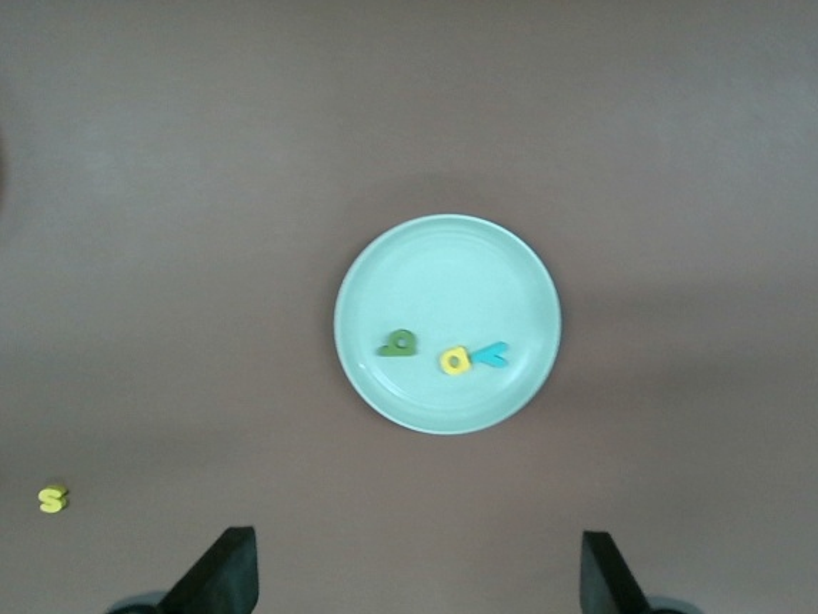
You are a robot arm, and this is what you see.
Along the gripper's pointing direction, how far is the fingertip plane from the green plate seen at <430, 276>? 13.6 in along the approach axis.
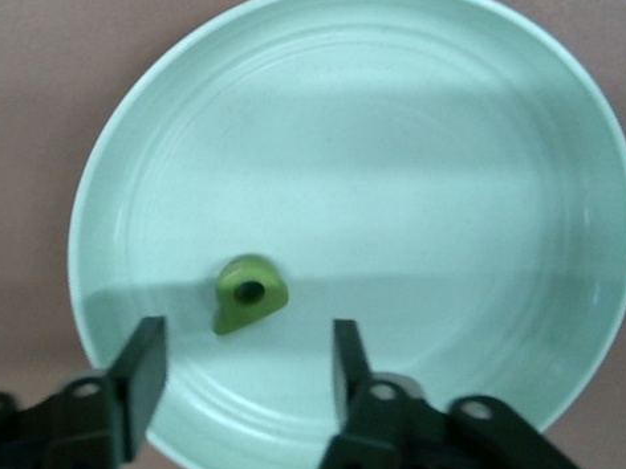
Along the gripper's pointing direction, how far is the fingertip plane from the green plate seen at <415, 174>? 1.4 in along the approach axis.
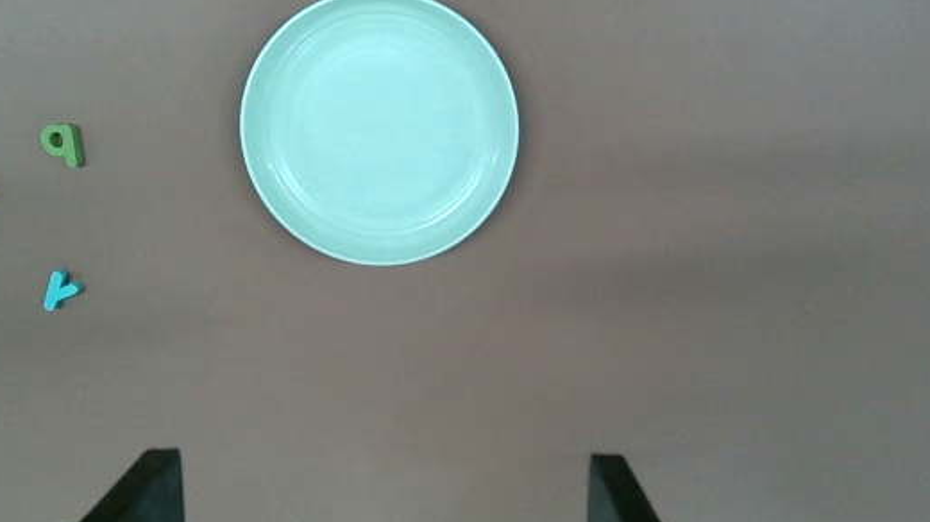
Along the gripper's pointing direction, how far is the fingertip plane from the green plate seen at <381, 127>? 14.3 in along the approach axis.
